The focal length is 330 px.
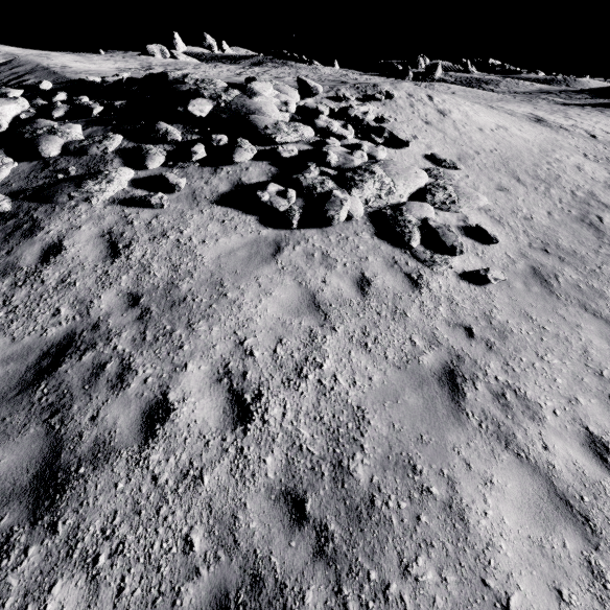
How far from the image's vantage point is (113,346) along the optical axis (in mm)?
5035

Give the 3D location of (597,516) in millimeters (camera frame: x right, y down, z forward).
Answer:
(3346, 2412, 3780)

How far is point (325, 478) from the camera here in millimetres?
3914

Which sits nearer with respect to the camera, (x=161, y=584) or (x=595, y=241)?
(x=161, y=584)

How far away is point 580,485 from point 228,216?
7.43 meters

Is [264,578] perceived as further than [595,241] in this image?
No

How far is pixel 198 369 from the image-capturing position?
4777mm

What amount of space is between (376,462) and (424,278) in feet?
13.0

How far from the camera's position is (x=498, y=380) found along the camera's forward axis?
16.9 feet

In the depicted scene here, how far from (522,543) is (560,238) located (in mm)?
8001

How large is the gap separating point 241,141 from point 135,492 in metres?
8.48

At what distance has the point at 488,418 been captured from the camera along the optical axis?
4.63m

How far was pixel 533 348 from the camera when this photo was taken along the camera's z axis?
18.8 feet

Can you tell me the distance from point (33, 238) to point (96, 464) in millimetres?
4925

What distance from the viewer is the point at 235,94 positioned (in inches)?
407

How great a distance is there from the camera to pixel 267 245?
22.8 ft

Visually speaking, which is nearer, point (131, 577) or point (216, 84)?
point (131, 577)

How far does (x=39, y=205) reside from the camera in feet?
23.7

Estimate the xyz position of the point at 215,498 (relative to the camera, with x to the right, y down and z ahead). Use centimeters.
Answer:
(-97, 212, 370)

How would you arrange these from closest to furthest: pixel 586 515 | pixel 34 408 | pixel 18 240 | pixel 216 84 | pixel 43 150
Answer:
1. pixel 586 515
2. pixel 34 408
3. pixel 18 240
4. pixel 43 150
5. pixel 216 84

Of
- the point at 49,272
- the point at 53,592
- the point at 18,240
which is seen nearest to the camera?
the point at 53,592

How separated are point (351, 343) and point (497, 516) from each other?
2817mm

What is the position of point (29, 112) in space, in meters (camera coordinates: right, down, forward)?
(-8.49, -5.96, 10.42)
